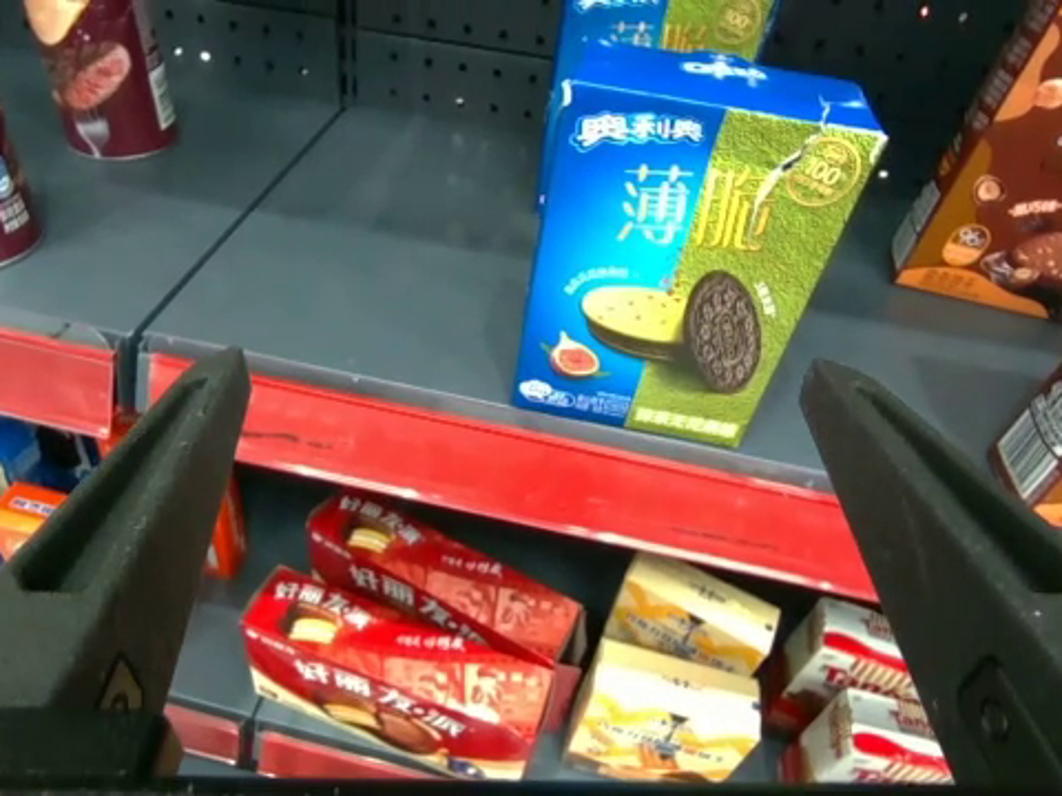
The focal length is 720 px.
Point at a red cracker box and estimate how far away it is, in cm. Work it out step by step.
Location: (417, 686)
Edges: (243, 623), (537, 736)
Size in the image = sqrt((537 - 243)**2 + (736 - 623)**2) = 315 px
True size ~ 22.4 cm
Depth = focal length * true size / size in the image = 720 * 22.4 / 315 = 51.2 cm
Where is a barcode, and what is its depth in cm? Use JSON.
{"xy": [1029, 463], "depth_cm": 25.4}
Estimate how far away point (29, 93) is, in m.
0.490
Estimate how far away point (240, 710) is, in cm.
58.8
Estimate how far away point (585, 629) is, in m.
0.580
